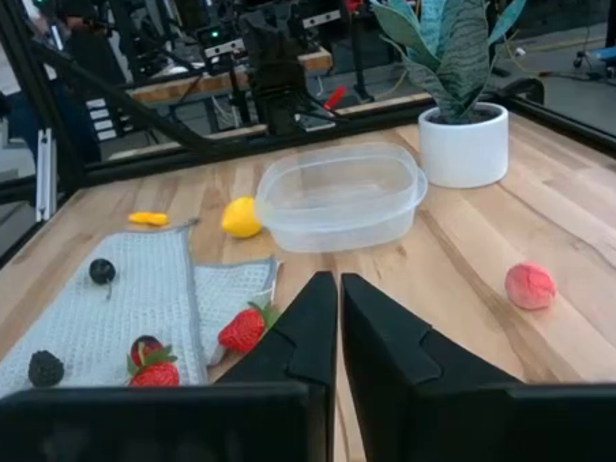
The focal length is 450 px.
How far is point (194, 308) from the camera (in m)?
0.37
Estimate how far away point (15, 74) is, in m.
0.65
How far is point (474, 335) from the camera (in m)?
0.30
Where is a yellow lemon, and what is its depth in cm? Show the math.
Position in the image: (240, 224)
Opposite edges: (233, 201), (245, 237)
Size in the image = √((245 - 233)² + (237 - 201)²) = 38 px
Real size ≈ 4.0 cm
Depth = focal length · real size / size in the image = 450 · 4.0 / 38 = 47.4 cm
